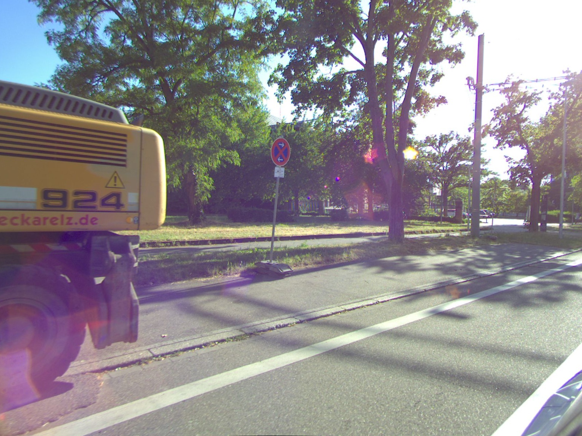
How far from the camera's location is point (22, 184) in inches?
112

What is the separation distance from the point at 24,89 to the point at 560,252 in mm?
17753

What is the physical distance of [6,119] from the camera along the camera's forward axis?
2755 millimetres

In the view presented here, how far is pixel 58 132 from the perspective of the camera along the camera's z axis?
3.02 meters

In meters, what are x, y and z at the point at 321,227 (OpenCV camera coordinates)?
(1.55, 0.49, 18.88)

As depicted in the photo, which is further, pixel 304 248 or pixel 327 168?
pixel 327 168

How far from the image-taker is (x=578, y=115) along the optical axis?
26048 millimetres

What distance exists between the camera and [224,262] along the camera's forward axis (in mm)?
8020

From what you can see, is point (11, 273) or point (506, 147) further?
point (506, 147)

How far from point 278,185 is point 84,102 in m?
33.5

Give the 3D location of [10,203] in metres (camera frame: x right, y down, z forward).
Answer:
(-2.26, -0.12, 2.82)

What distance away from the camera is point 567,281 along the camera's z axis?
8.61 metres

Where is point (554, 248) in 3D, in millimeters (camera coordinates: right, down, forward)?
(11413, 1259, 16187)

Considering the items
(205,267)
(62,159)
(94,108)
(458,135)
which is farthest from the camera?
(458,135)

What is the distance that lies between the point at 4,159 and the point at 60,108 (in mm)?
763

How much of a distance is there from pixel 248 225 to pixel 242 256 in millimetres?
9508

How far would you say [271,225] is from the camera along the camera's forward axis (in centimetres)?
1930

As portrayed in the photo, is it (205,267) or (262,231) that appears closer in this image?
(205,267)

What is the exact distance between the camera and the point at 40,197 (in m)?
2.97

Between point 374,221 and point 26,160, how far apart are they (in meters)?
25.0

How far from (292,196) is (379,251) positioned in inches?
1253

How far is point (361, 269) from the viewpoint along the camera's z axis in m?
9.03

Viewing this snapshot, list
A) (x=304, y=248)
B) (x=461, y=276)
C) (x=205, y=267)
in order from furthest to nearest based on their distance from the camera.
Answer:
(x=304, y=248)
(x=461, y=276)
(x=205, y=267)
